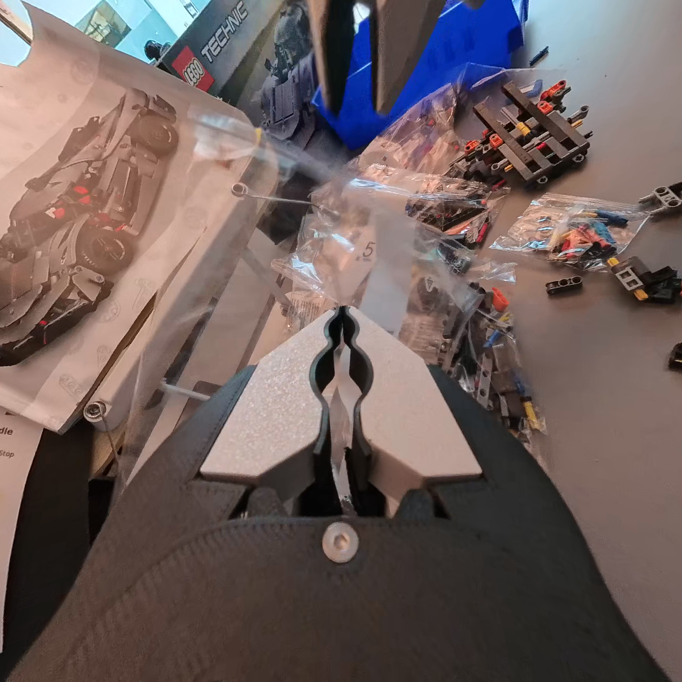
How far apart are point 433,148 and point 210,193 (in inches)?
11.66

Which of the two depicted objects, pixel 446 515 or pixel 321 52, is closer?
pixel 446 515

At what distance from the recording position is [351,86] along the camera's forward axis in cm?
43.8

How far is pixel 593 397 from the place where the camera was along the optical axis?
0.638ft

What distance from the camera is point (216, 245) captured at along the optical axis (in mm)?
227

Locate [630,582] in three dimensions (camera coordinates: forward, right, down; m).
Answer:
(0.153, 0.152, 0.127)

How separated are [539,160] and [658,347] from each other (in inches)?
7.88

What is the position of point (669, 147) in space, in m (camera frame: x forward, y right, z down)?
(0.237, 0.270, -0.159)

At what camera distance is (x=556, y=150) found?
0.898ft

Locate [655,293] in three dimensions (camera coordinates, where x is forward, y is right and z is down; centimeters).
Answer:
(19.5, 21.2, -3.2)

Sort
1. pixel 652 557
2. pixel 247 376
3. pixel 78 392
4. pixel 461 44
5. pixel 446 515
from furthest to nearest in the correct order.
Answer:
pixel 461 44, pixel 78 392, pixel 652 557, pixel 247 376, pixel 446 515

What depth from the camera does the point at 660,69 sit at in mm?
271

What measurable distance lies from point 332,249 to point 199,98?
0.600 ft

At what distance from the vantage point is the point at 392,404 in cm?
8.0

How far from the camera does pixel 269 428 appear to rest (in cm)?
7.4

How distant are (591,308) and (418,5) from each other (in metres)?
0.224

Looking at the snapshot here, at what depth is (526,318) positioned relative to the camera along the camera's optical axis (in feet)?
0.790

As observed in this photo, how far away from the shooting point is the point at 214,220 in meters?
0.226

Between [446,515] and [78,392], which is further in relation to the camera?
[78,392]

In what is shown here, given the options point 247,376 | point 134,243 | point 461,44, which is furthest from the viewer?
point 461,44

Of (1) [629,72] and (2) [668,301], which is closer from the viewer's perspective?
(2) [668,301]

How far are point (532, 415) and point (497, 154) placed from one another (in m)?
0.277

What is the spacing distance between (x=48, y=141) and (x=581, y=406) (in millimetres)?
437
